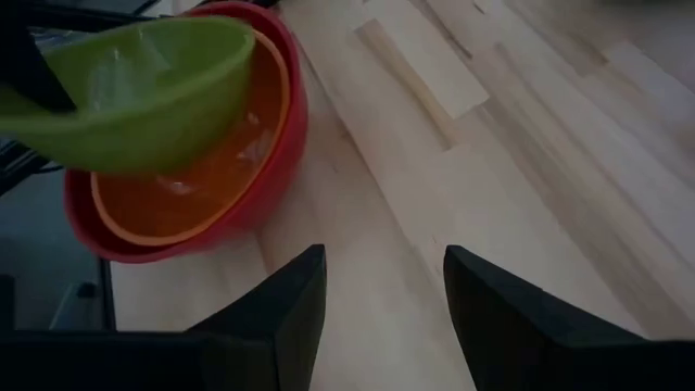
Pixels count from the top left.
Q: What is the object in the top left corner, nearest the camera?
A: A green bowl
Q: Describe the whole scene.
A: Two dark gripper fingers point over a light wooden surface with a plank pattern. At the upper left, a green bowl is tilted over an orange bowl that sits inside a red one. The rest of the wooden surface in view is mostly empty.
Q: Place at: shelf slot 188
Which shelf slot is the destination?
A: Slot 188
Q: The point at (66, 63) — depth in centimetres? Answer in JSON.
A: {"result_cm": 28.2}
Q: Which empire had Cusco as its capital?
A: The Inca Empire
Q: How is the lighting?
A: Dim, with dark edges
